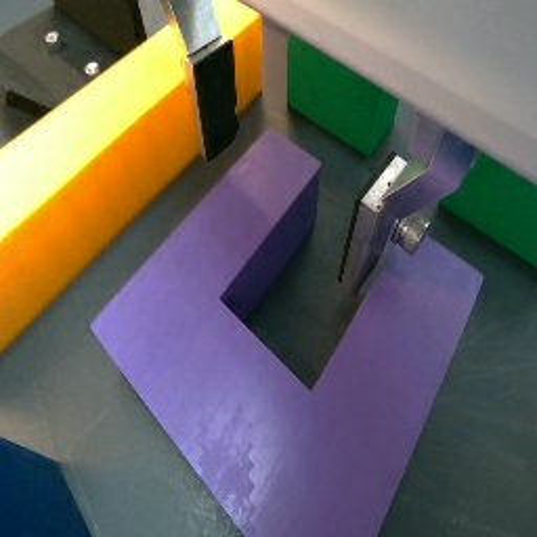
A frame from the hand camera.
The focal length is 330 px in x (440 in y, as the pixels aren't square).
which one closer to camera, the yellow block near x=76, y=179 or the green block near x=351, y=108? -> yellow block
